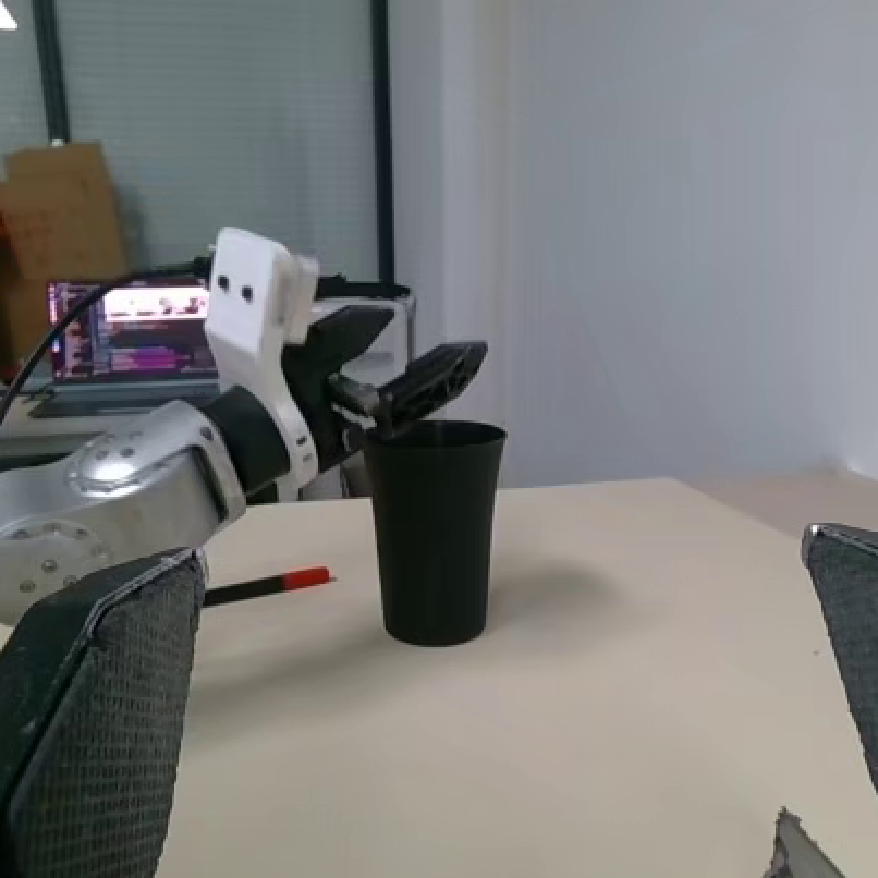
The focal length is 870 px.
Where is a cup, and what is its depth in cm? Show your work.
Location: (417, 532)
Endpoints: (375, 533), (491, 533)
Apparent size = 491 - 375 = 116 px
True size ≈ 6.4 cm
Depth = focal length × true size / apparent size = 870 × 6.4 / 116 = 48.0 cm
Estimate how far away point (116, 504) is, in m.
0.352
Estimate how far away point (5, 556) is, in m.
0.337
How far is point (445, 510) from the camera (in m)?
0.456
